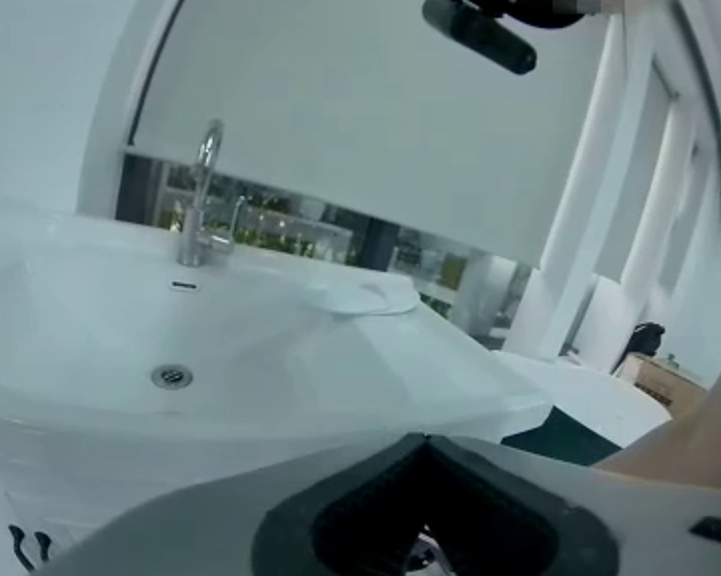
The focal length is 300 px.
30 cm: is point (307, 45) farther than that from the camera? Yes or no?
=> yes
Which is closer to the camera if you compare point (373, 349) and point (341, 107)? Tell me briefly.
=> Out of point (373, 349) and point (341, 107), closest to the camera is point (373, 349).
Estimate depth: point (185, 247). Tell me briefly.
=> The z-distance from the camera to point (185, 247) is 53.3 cm.
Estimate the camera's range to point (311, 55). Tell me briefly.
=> Along the camera's viewing axis, point (311, 55) is 67.3 cm out.
